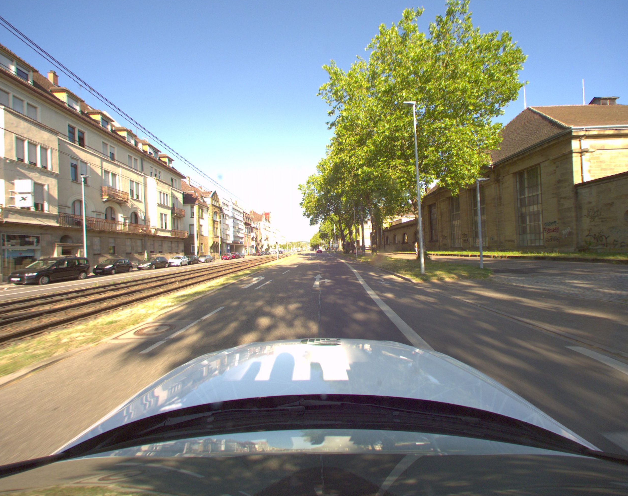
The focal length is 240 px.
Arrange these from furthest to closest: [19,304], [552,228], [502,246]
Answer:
[502,246]
[552,228]
[19,304]

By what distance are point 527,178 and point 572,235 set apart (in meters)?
6.09

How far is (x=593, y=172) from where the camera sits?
52.3 feet

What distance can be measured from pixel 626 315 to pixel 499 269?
28.4 ft

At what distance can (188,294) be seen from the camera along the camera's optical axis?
8.88 metres

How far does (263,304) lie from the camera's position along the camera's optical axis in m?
7.15

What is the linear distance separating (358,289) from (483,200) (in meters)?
22.1

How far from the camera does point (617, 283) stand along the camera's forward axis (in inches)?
293

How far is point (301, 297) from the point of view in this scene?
8.06 m

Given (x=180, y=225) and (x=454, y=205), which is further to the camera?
(x=180, y=225)

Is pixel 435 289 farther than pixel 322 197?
No

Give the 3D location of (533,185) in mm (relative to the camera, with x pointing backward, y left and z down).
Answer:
(-19079, -17369, -4854)

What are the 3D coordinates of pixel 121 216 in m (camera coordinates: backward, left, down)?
(-30.22, 23.54, -3.87)

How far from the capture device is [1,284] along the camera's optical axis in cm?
1819

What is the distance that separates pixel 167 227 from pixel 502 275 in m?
42.0

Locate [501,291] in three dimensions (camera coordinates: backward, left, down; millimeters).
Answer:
(-7868, -6084, 1400)

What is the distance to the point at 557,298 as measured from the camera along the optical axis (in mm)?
6474

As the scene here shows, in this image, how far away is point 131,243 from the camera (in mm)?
31851

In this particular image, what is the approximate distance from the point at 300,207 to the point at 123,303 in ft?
135

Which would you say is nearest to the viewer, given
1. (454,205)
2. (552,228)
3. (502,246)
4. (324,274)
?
(324,274)

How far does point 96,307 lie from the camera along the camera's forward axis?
26.6 ft

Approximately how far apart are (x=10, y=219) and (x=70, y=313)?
1954cm

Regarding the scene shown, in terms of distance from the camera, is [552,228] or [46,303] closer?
[46,303]
